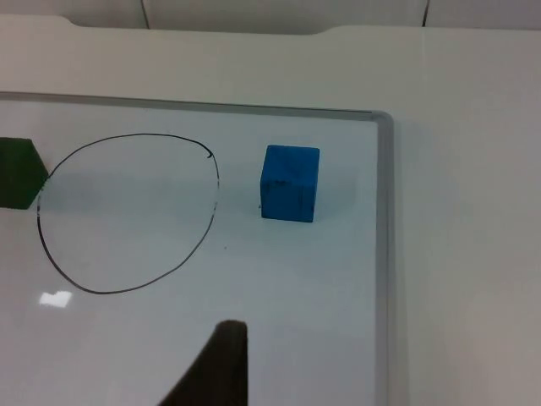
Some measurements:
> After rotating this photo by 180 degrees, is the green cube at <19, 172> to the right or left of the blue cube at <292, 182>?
right
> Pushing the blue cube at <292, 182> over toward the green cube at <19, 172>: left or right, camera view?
left
